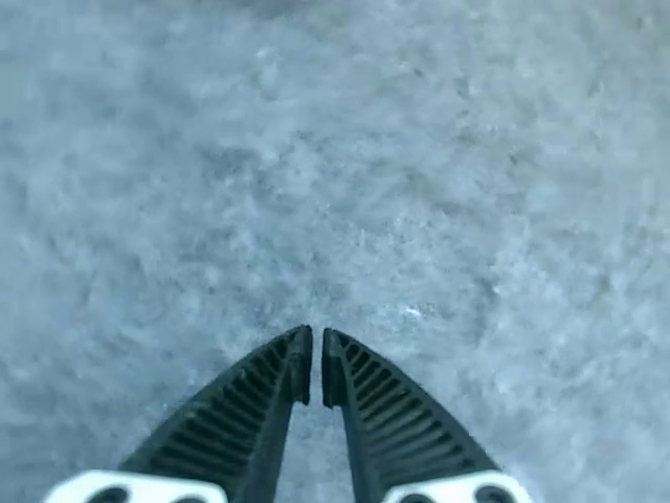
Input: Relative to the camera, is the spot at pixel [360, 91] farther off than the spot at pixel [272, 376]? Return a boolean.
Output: True
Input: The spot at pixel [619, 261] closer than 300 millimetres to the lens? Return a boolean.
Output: True
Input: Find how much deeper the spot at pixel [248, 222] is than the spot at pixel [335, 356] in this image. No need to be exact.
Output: 35 millimetres.
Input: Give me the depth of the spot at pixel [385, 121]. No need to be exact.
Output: 165 millimetres.
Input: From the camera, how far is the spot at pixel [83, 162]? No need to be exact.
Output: 147 millimetres.
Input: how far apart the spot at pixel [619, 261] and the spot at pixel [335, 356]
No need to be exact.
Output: 109 millimetres.
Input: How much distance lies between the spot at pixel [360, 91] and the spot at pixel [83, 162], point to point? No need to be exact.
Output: 93 millimetres.
